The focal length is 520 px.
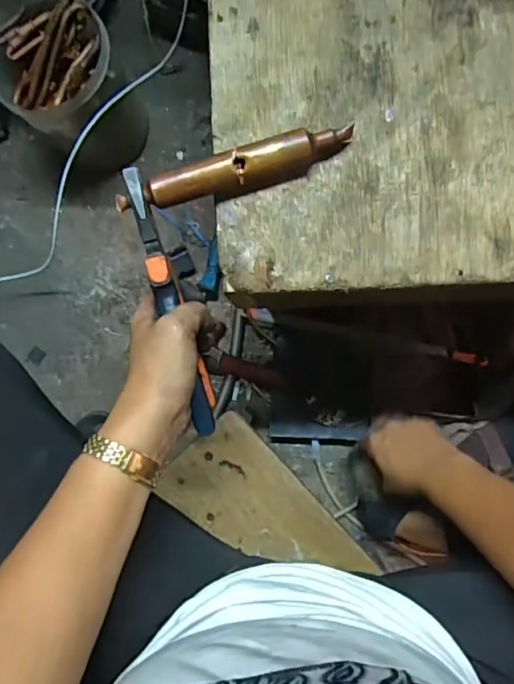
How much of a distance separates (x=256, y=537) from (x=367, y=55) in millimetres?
436

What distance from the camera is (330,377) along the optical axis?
2.160 feet

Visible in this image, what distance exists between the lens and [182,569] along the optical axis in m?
0.422

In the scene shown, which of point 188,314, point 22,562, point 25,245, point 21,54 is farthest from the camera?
point 25,245

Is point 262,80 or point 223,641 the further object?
point 262,80

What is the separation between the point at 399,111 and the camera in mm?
369

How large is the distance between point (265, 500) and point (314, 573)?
0.134m

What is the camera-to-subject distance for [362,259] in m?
0.367

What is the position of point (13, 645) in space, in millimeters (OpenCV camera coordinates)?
(-122, 153, 260)

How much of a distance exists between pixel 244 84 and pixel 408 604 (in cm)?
39.4

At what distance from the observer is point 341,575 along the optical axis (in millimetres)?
394

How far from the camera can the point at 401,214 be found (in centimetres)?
36.6

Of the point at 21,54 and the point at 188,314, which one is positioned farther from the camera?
the point at 21,54

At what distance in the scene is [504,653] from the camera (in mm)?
376

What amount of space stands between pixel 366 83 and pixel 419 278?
145 millimetres

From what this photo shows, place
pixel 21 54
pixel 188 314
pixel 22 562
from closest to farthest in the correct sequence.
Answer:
pixel 22 562 < pixel 188 314 < pixel 21 54

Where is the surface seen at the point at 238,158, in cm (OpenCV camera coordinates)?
(-1.2, -12.5, 35.2)

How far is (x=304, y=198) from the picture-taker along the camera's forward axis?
372 mm

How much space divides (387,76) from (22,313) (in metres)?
0.559

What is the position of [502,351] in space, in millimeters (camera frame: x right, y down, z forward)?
(281, 11, 593)

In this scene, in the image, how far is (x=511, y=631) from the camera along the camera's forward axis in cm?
39.2

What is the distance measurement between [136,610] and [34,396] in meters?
0.176

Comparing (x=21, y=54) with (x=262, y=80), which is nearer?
(x=262, y=80)
